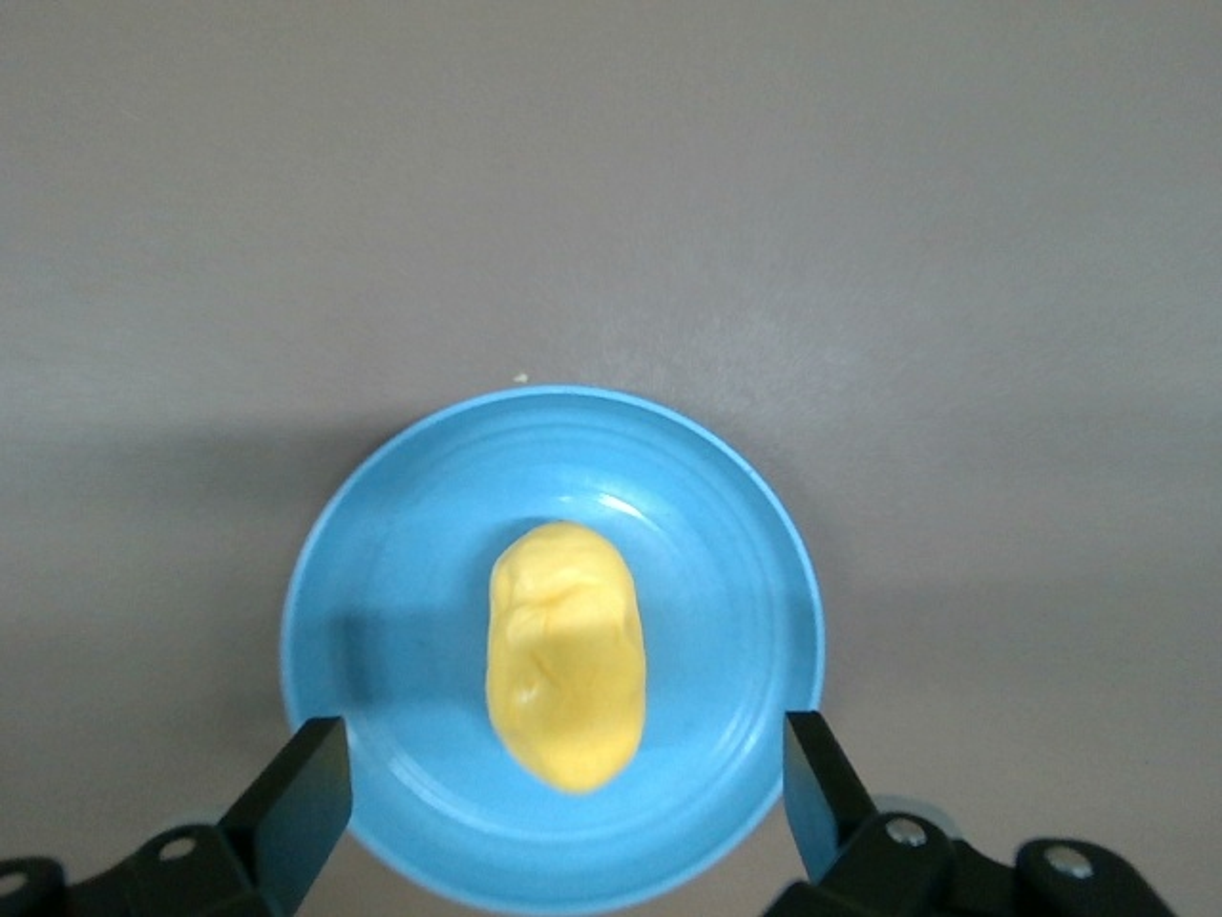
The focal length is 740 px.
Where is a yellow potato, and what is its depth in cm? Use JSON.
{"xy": [566, 644], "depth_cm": 23.5}
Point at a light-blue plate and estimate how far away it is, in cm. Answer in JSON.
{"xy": [384, 640], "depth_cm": 27.6}
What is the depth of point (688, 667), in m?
0.283
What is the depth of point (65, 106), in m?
0.270
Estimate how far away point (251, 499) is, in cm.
28.2
